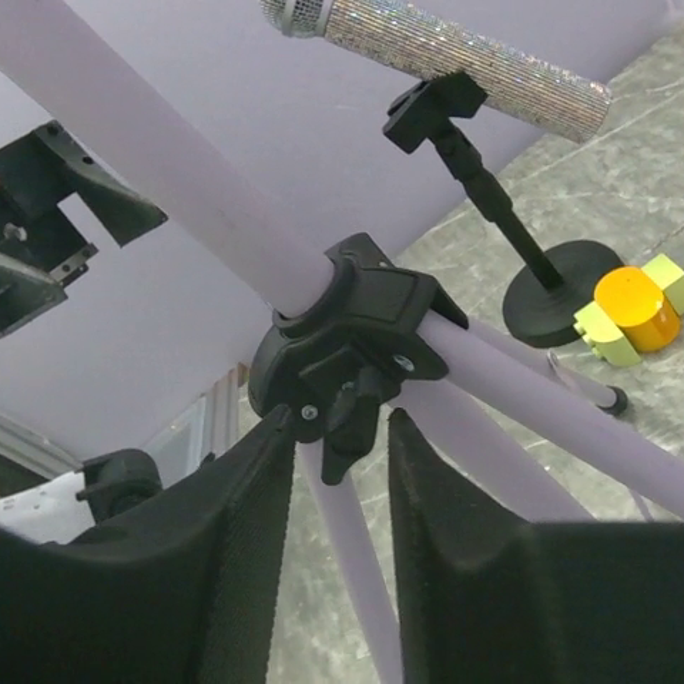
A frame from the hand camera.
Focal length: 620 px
* **the microphone located at (384, 29) distance from fingertips:** 306 mm
